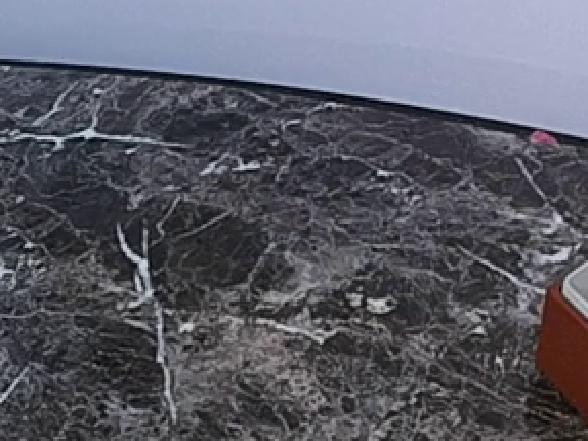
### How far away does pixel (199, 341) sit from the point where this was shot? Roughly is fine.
0.38 meters

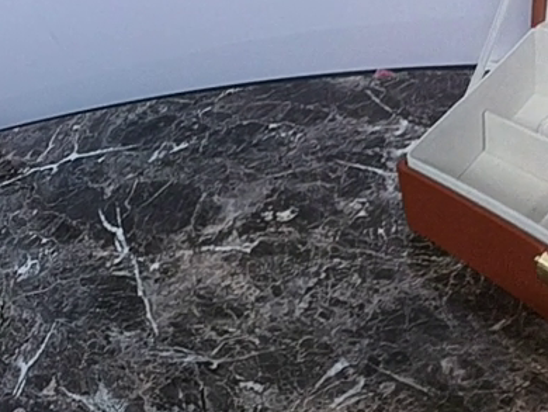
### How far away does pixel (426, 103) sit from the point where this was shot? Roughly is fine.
0.38 meters

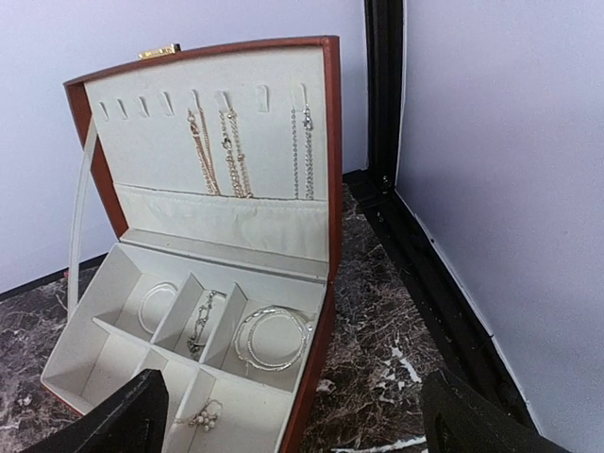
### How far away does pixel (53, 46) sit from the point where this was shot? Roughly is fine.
0.20 meters

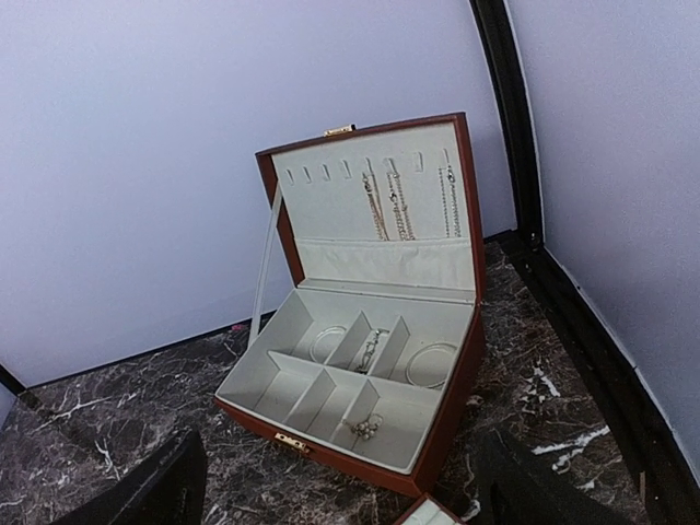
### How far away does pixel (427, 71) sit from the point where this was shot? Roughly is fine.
0.38 meters

